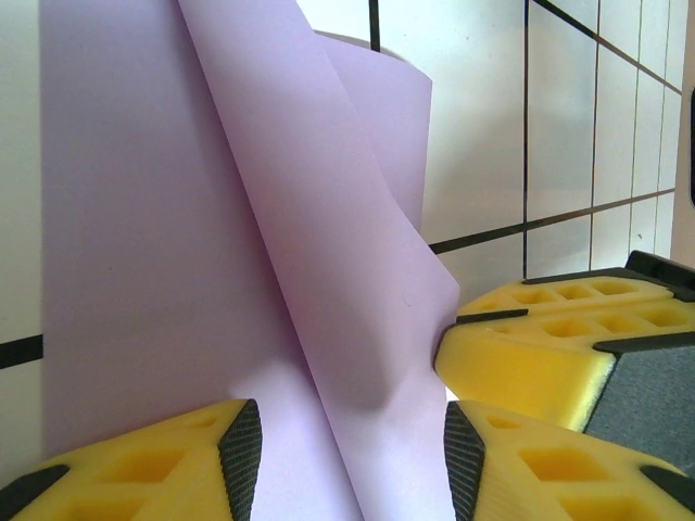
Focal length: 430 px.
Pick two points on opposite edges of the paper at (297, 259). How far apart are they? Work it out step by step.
Actual size ≈ 9.0 cm
Edges: (45, 259), (436, 259)
Size in the image = 436 - 45 = 391 px
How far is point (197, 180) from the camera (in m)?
0.086
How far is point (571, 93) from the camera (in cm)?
22.7
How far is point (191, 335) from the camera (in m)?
0.088
